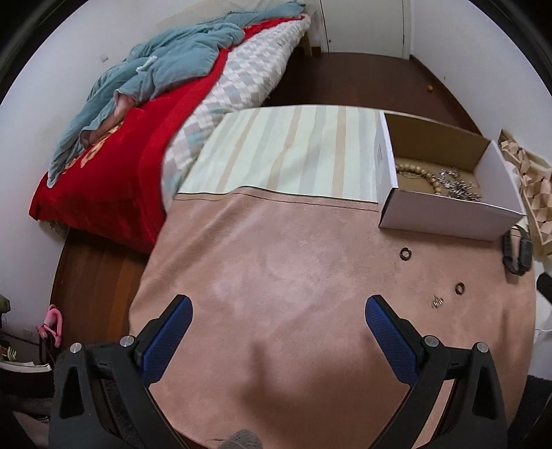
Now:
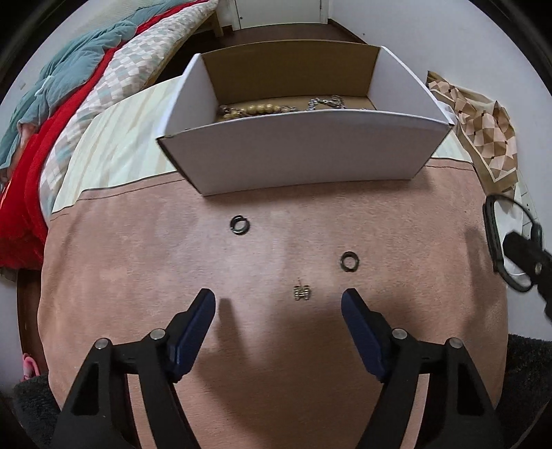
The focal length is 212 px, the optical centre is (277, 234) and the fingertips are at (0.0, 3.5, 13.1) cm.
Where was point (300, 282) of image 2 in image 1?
[435, 296]
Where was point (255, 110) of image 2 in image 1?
[409, 168]
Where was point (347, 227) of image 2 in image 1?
[460, 267]
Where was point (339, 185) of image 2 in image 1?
[458, 239]
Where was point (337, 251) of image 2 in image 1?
[454, 280]
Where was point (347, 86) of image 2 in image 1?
[462, 162]
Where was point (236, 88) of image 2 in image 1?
[396, 146]
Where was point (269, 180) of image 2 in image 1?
[425, 228]
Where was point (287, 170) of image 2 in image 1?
[439, 225]
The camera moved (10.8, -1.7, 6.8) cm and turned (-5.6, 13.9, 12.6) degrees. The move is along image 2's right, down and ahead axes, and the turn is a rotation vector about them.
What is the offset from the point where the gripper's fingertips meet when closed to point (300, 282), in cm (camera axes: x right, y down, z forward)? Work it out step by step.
Same point in image 1: (435, 296)
Lens distortion: too large to triangulate
Estimated depth ≈ 13.4 cm
Right of the camera = (x - centre x) × depth / focal length = (300 - 277) × 13.4 / 212 = 1.5 cm
Down from the camera = (y - centre y) × depth / focal length = (282 - 234) × 13.4 / 212 = 3.0 cm
From the fingertips = (right, down, depth) - fingertips = (1.5, 3.0, 13.4) - (0.0, 3.5, 13.1) = (1.5, -0.5, 0.3) cm
If I closed now, would that point be between the fingertips? yes
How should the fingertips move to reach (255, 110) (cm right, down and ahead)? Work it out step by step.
Same point in image 1: (409, 168)
Lens distortion: too large to triangulate
Estimated depth ≈ 18.0 cm
Right of the camera ≈ -2.2 cm
Down from the camera ≈ -12.1 cm
From the fingertips = (right, down, depth) - fingertips = (-2.2, -12.1, 18.0) - (0.0, 3.5, 13.1) = (-2.2, -15.6, 4.9) cm
If I closed now, would that point be between the fingertips? no
